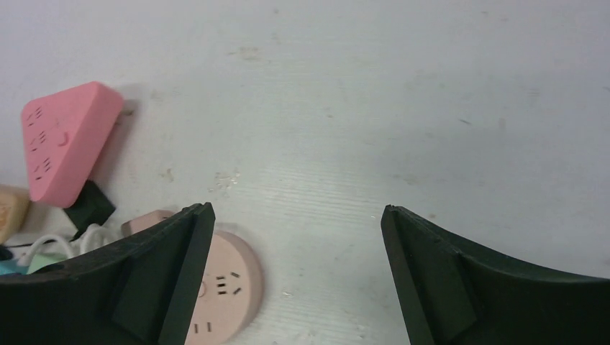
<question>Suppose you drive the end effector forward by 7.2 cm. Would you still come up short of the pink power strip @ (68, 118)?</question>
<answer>yes</answer>
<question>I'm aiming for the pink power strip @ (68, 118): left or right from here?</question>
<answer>left</answer>
